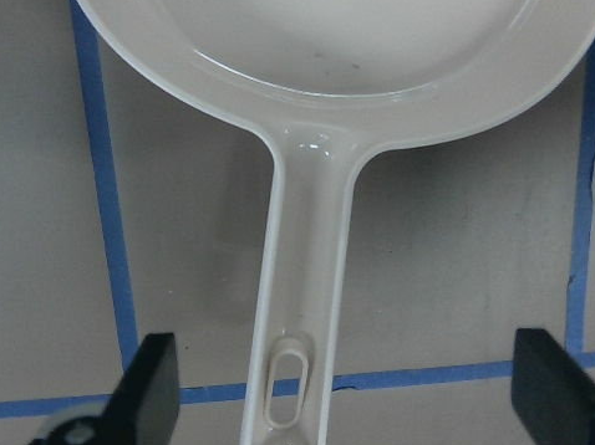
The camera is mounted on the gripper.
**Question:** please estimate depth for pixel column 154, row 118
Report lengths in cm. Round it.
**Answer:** Looking through the camera, pixel column 154, row 118 is about 27 cm away.

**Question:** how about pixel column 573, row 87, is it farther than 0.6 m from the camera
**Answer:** No

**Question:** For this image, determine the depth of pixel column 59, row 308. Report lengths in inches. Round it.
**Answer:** Seen from the camera, pixel column 59, row 308 lies at a depth of 12 in.

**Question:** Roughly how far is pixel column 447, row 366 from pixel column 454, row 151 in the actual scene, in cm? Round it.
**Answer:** Pixel column 447, row 366 and pixel column 454, row 151 are 12 cm apart.

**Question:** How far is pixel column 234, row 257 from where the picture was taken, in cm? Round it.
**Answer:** Along the camera's viewing axis, pixel column 234, row 257 is 29 cm out.

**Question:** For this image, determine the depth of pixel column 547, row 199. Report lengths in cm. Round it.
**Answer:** From the viewpoint of this photo, pixel column 547, row 199 is 30 cm away.

